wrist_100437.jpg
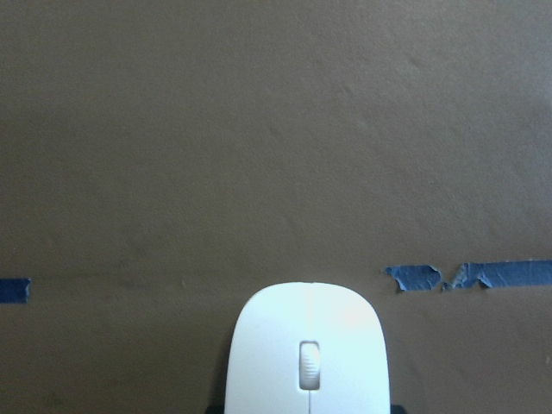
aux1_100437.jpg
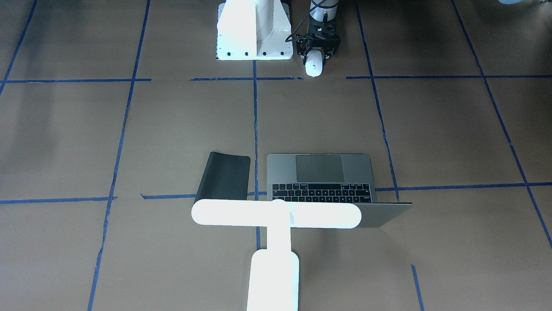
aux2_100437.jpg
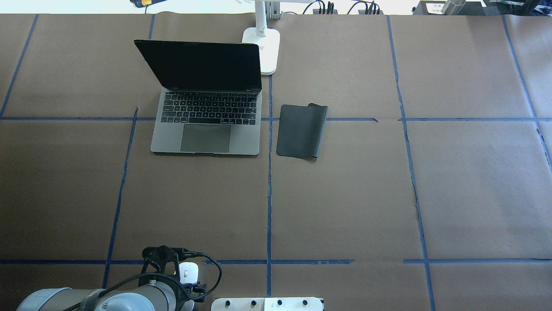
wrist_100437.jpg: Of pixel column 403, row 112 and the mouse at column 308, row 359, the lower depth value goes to the mouse at column 308, row 359.
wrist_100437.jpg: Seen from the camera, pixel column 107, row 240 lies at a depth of 16.2 cm.
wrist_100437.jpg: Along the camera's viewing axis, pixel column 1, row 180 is 16.6 cm out.
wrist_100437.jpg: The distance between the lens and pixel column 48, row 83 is 17.0 cm.
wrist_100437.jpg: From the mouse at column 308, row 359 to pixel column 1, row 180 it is 14.3 cm.
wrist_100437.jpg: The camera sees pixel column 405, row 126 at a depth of 16.7 cm.
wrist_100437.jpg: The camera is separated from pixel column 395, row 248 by 16.1 cm.
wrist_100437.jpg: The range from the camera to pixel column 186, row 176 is 16.5 cm.
